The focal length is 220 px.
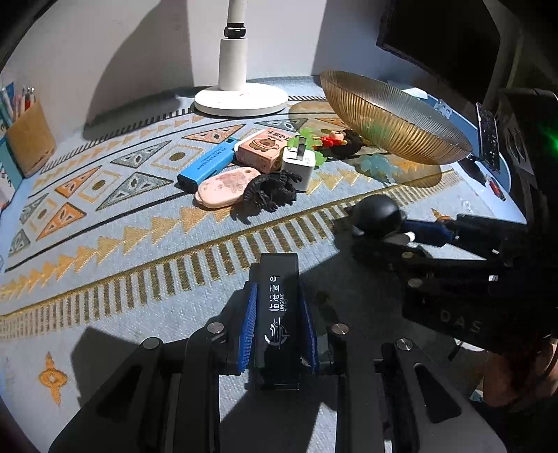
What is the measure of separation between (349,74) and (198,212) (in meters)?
0.375

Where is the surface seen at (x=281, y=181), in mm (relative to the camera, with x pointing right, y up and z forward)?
(4, 38, 159)

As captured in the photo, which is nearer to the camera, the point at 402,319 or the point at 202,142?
the point at 402,319

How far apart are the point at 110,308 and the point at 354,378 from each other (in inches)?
5.75

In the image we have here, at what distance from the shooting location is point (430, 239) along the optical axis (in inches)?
5.25

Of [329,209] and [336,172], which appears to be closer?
[329,209]

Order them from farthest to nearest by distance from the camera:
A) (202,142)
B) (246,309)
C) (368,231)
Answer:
1. (202,142)
2. (368,231)
3. (246,309)

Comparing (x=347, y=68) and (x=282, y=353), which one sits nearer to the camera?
(x=282, y=353)

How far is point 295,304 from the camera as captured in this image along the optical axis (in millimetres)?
111

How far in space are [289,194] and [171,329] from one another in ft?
0.419

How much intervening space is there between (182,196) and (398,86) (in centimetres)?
63.6

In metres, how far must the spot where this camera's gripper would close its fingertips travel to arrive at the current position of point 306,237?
0.047

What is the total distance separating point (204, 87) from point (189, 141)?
0.210 m

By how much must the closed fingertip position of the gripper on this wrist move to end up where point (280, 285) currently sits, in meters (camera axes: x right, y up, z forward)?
(0.002, 0.005, -0.014)

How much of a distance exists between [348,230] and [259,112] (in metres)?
0.212

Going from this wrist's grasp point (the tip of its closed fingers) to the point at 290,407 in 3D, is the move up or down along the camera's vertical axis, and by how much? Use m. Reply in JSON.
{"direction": "down", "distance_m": 0.061}

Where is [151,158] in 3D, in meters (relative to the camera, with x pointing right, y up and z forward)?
(-0.141, 0.083, 0.201)

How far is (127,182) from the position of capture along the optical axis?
0.579ft

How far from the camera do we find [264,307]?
10.9cm

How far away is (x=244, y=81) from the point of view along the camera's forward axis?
0.998ft

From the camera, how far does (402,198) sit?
0.202 m

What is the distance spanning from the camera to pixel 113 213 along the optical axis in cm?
15.1

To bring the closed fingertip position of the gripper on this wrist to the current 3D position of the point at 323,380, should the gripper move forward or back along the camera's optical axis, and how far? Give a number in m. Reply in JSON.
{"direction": "back", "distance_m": 0.031}

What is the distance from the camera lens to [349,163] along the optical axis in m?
0.228

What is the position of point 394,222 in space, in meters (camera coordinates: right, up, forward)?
(0.085, 0.008, 0.139)

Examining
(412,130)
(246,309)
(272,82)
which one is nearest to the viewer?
(246,309)

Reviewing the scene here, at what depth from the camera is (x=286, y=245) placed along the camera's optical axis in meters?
0.152
